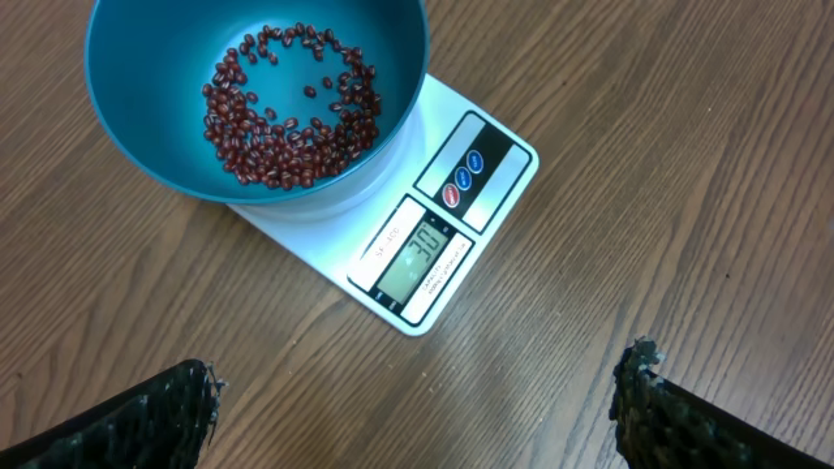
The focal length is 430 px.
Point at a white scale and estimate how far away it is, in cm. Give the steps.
Pixel: (395, 228)
Edge pixels: (325, 275), (456, 93)
Size in the image = √((456 - 325)² + (275 - 93)²) = 224 px
Physical size ≈ 15.0 cm
Depth = focal length · physical size / size in the image = 430 · 15.0 / 224 = 28.8 cm
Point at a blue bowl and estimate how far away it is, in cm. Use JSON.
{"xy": [158, 44], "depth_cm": 23.8}
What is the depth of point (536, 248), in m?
0.292
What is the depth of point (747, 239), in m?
0.297
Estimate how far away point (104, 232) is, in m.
0.289
